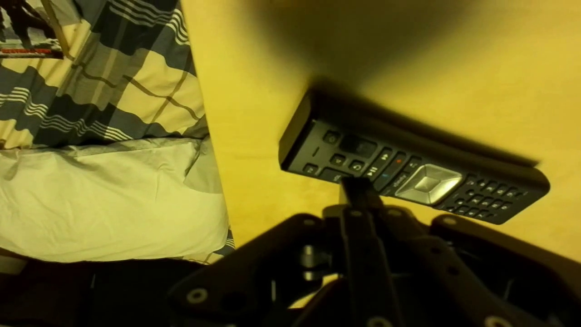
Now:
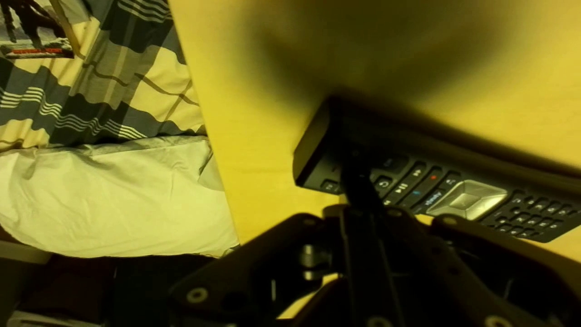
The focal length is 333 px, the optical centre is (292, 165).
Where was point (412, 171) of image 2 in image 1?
[380, 155]
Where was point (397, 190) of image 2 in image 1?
[369, 173]
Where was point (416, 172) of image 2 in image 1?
[384, 156]
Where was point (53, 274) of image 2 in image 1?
[27, 283]
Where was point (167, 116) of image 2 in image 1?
[154, 118]
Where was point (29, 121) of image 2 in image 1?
[12, 121]
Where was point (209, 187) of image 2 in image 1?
[195, 188]
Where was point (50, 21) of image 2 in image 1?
[41, 22]
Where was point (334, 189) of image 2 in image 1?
[314, 172]
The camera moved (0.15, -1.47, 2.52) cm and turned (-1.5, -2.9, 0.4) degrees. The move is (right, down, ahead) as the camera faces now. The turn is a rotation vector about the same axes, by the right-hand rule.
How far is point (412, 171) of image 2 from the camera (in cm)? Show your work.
Same point in image 1: (380, 155)
Lens distortion: small
Corrected for the turn = (380, 155) rotated by (1.5, 2.9, -0.4) degrees = (398, 145)
Disparity in y = 145 - 171 = -26 px
Pixels from centre = 145 - 165 = -20 px
Depth = (focal length · move down - pixels from centre · move ahead) / disparity = (333 · (-1.47) - (-20) · 2.52) / (-26) = (-489.51 - (-50.4)) / (-26) = -439.11 / (-26) = 16.9 cm
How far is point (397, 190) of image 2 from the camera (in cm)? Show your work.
Same point in image 1: (369, 173)
Lens distortion: small
Corrected for the turn = (369, 173) rotated by (1.5, 2.9, -0.4) degrees = (387, 164)
Disparity in y = 164 - 190 = -26 px
Pixels from centre = 164 - 165 = -1 px
Depth = (focal length · move down - pixels from centre · move ahead) / disparity = (333 · (-1.47) - (-1) · 2.52) / (-26) = (-489.51 - (-2.52)) / (-26) = -486.99 / (-26) = 18.7 cm
